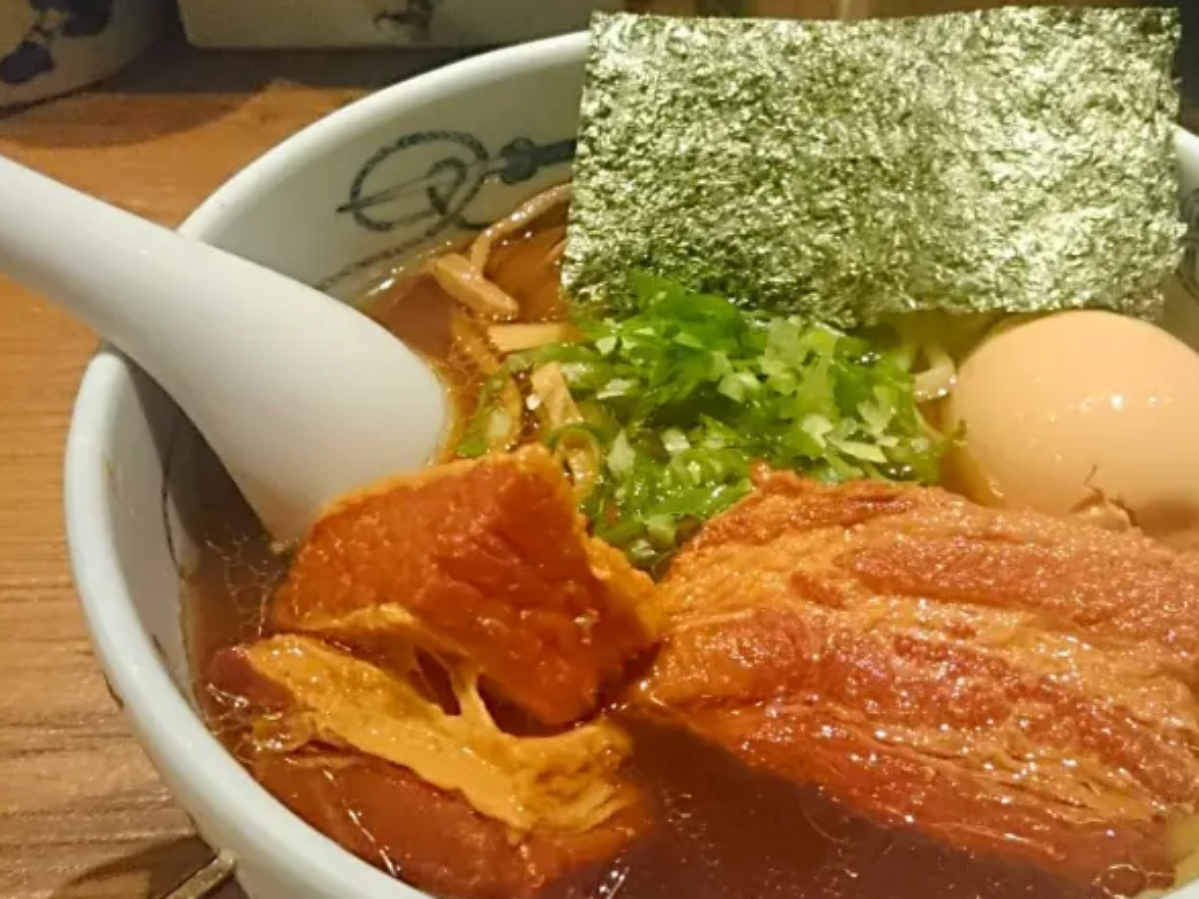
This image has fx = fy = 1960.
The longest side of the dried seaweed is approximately 9.8 cm.
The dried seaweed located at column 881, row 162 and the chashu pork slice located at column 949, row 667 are 9.6 cm apart.
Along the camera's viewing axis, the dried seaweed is 32.1 cm out.
